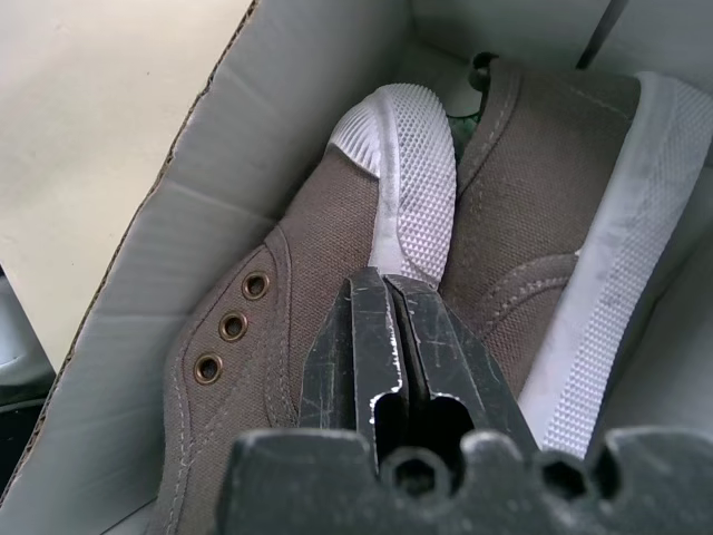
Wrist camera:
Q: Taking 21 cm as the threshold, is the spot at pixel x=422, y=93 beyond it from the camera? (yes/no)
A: No
